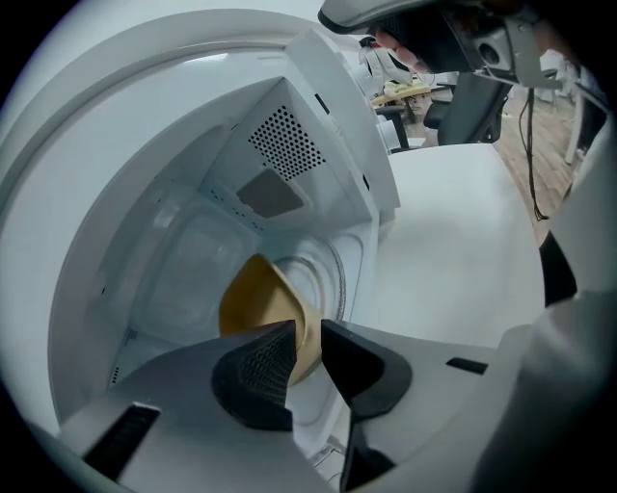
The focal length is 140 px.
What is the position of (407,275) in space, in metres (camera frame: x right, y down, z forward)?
(0.126, 0.036, 0.162)

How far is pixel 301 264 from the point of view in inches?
9.00

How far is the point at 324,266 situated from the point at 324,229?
0.185 feet

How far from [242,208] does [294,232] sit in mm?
107

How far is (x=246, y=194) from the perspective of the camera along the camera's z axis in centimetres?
21.0

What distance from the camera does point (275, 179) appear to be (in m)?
0.17

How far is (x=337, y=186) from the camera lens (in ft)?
0.50

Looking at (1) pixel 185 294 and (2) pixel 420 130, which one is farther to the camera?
(2) pixel 420 130

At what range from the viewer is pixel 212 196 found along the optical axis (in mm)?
237

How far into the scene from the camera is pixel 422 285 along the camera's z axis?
0.14 m

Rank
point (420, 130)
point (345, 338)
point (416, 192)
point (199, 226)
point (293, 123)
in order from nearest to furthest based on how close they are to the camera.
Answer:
1. point (345, 338)
2. point (293, 123)
3. point (416, 192)
4. point (199, 226)
5. point (420, 130)

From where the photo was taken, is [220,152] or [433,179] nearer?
[220,152]

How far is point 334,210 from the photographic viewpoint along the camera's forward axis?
0.19 meters

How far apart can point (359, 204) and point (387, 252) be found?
0.273 feet

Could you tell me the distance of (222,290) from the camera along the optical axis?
272mm

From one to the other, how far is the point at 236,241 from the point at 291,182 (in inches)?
7.68

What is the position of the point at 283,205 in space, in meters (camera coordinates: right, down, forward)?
(-0.035, -0.062, 0.209)
